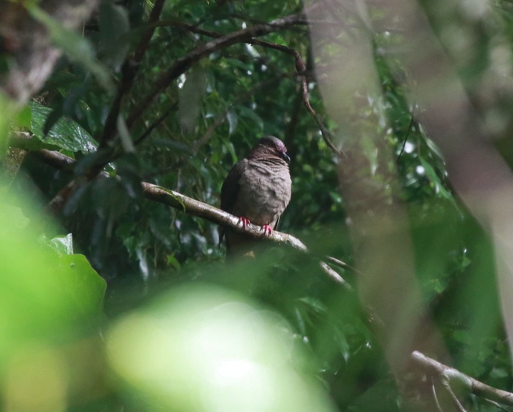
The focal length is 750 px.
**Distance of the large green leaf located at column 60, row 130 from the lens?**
128.0 centimetres

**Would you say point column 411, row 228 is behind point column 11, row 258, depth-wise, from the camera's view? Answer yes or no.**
Yes

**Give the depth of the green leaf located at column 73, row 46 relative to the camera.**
83.9 centimetres

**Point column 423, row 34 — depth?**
97.9 centimetres

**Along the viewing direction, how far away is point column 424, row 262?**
90.8 centimetres

